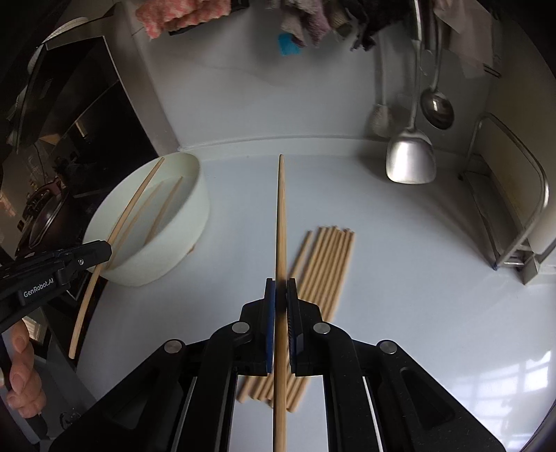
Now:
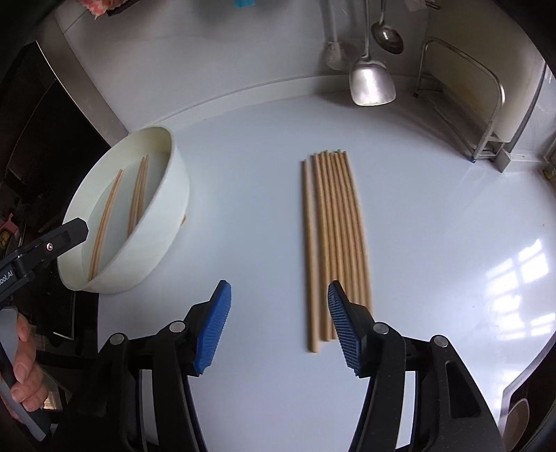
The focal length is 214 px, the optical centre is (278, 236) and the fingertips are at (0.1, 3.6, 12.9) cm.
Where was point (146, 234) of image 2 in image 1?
[160, 247]
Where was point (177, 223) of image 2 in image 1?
[187, 247]
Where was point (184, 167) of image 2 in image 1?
[207, 197]
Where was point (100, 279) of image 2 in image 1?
[111, 271]
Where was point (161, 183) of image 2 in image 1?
[182, 205]
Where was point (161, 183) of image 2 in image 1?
[183, 205]
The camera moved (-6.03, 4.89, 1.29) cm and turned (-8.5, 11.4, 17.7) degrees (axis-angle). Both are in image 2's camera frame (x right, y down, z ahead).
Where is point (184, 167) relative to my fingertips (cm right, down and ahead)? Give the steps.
Same point in image 1: (207, 197)
Lens distortion: too large to triangulate
Depth by eye ≈ 26.8 cm
Right of the camera ≈ -13.3 cm
Down from the camera ≈ -9.6 cm
Offset = (right, down, depth) - fingertips = (-13.3, -9.6, 26.8) - (0.1, 3.6, 12.9) = (-13.4, -13.2, 13.9) cm
Between the fingers? no
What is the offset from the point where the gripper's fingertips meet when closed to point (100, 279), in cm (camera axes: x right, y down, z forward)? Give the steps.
Same point in image 1: (111, 271)
Lens distortion: too large to triangulate
Depth by eye ≈ 17.2 cm
Right of the camera ≈ -19.8 cm
Down from the camera ≈ 4.9 cm
Offset = (right, down, depth) - fingertips = (-19.8, 4.9, 17.2) - (0.1, 3.6, 12.9) = (-19.9, 1.3, 4.3) cm
Between the fingers? no
